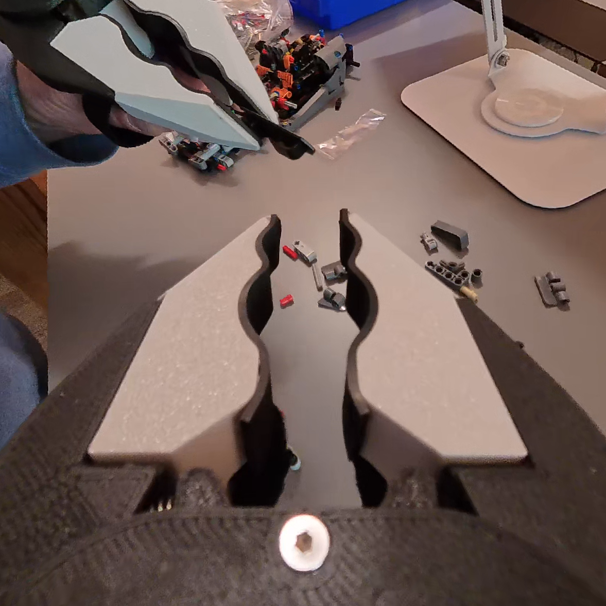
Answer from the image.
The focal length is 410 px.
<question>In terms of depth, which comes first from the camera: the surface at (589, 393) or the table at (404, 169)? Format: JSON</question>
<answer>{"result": "surface at (589, 393)"}</answer>
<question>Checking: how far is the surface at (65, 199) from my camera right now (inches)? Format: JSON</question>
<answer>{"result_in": 16.8}</answer>
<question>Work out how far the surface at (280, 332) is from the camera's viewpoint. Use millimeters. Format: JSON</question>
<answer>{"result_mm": 305}</answer>
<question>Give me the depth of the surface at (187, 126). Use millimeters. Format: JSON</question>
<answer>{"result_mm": 173}</answer>
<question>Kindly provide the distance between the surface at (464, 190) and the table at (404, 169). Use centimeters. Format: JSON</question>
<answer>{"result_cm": 5.9}</answer>
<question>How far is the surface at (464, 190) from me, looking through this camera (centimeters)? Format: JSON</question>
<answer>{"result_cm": 35.0}</answer>
